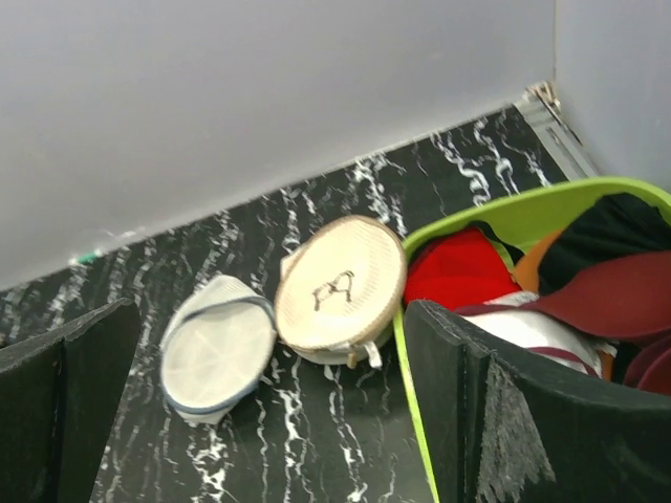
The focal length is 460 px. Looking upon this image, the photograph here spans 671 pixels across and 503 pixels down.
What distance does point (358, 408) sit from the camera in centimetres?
49.8

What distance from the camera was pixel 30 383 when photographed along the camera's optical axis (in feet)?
0.26

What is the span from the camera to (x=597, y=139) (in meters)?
0.62

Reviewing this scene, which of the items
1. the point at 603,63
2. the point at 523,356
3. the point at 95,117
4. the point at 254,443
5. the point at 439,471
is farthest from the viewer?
the point at 95,117

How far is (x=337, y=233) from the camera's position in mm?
524

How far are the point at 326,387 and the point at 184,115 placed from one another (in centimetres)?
46.9

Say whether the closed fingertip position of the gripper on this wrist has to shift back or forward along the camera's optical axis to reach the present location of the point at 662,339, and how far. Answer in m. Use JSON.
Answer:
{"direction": "forward", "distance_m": 0.186}

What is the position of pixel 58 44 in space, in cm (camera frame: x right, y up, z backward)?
(-38.7, 29.0, -59.9)

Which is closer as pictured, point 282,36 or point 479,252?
point 479,252

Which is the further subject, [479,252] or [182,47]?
[182,47]

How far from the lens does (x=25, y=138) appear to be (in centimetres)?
69.3

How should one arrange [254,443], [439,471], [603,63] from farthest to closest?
[603,63] > [254,443] > [439,471]

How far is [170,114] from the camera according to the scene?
69.4 cm

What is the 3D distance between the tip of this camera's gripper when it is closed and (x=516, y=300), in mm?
359

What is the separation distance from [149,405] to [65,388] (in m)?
0.56

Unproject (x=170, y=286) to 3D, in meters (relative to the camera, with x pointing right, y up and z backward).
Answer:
(-0.272, -0.058, -0.725)

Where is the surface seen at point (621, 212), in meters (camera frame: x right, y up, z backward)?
(0.266, 0.037, -0.449)

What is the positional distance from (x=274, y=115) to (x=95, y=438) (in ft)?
2.18

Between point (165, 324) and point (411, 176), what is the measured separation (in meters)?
0.44

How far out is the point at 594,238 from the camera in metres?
0.45

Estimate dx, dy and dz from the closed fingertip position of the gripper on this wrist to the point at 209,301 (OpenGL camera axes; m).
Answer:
(-0.150, -0.049, -0.455)

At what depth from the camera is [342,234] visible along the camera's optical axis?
0.52 meters

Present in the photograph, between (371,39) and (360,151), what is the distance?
0.18 meters

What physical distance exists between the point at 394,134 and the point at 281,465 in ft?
1.73

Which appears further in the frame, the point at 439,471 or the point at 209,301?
the point at 209,301

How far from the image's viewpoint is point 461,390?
0.343 feet

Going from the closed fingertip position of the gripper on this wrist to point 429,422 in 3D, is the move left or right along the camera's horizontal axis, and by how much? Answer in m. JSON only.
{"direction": "right", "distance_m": 0.047}
